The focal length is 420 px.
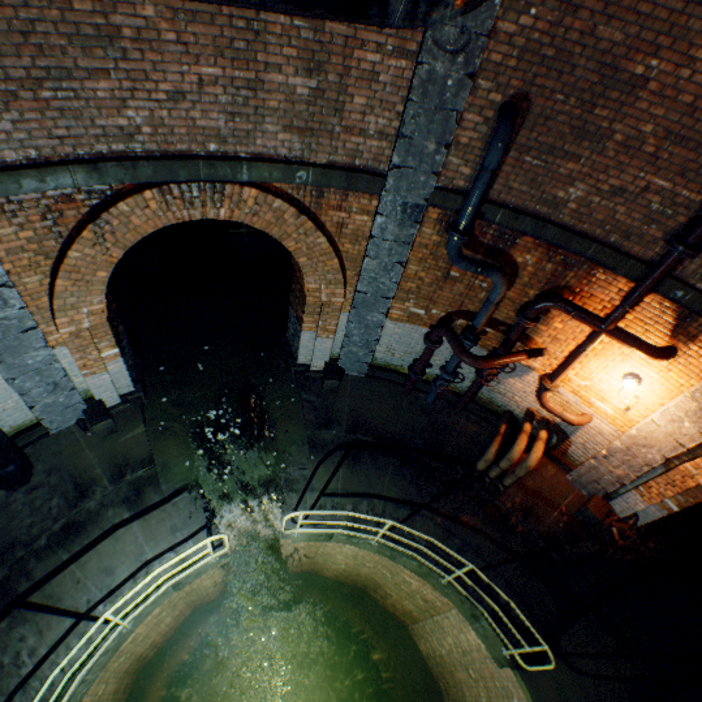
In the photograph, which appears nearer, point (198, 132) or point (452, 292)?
point (198, 132)

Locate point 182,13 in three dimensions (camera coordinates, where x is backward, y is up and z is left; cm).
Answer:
(-426, 330, 165)

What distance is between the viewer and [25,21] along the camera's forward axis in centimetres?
384

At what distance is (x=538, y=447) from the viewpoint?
7768 millimetres

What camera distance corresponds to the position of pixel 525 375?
8.04 metres

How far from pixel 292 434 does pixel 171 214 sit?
4.75m

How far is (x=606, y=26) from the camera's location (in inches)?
175

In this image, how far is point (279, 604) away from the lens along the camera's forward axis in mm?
15429

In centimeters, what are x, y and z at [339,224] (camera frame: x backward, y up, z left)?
(-654, 194, 18)

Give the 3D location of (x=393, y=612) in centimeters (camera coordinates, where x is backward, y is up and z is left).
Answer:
(-1109, -717, -118)

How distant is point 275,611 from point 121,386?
1185cm

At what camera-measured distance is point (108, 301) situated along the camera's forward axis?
693 cm

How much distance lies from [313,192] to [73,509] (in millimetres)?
6421

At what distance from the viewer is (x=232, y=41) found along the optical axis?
454 centimetres

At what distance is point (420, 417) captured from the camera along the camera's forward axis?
916cm

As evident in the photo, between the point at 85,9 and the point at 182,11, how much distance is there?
2.81 feet

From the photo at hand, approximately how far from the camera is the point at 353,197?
6.20 m

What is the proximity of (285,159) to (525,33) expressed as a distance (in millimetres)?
3067

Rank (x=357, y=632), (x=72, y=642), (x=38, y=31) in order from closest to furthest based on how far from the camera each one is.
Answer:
1. (x=38, y=31)
2. (x=72, y=642)
3. (x=357, y=632)

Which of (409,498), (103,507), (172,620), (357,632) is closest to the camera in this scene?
(103,507)

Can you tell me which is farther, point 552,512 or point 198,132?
point 552,512

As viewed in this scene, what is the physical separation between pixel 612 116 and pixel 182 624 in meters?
13.4

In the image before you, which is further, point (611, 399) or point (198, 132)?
point (611, 399)
